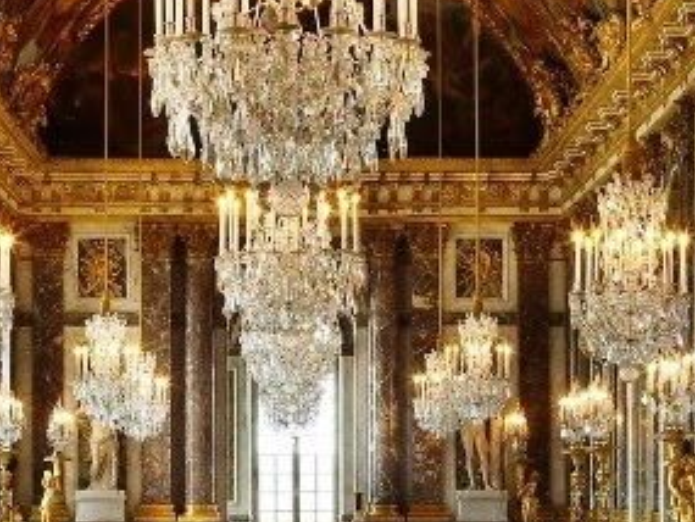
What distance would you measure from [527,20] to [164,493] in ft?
30.5

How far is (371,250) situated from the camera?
4519 centimetres

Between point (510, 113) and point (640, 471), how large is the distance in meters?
10.7

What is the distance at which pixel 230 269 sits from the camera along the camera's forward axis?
23.2m

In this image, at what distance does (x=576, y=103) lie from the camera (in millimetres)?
39614

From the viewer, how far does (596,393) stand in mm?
34547

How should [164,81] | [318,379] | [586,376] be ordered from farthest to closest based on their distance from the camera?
1. [586,376]
2. [318,379]
3. [164,81]

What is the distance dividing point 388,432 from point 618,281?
70.0ft

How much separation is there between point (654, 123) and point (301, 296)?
12339 millimetres

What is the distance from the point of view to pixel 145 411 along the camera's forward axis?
3662 cm

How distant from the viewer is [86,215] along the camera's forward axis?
44.8m

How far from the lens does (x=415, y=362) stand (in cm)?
4508

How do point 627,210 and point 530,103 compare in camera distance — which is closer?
point 627,210

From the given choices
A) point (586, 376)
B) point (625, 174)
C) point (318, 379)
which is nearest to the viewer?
point (625, 174)

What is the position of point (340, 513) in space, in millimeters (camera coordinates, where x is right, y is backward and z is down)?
(-123, -46818, 4113)

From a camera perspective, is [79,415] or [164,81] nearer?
[164,81]

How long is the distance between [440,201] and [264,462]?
5.60 metres

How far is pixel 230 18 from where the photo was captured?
14062 mm

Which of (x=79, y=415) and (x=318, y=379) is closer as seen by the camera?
(x=318, y=379)

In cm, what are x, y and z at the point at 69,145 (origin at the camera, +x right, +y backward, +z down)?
(-439, -4508, -183)

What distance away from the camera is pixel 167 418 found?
142 ft

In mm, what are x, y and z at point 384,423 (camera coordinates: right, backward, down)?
(567, -44769, 2527)

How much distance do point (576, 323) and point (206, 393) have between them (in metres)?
20.1
